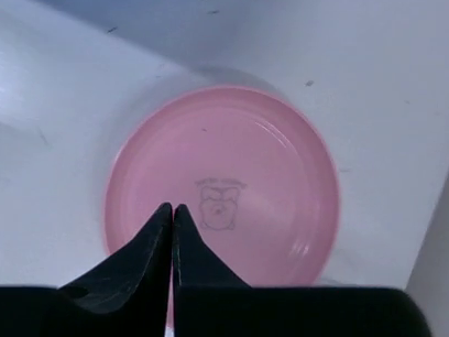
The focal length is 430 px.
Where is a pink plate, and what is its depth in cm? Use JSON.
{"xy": [258, 161], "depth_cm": 36.5}
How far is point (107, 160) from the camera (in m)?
0.33
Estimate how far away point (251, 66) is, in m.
0.36
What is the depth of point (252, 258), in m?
0.37
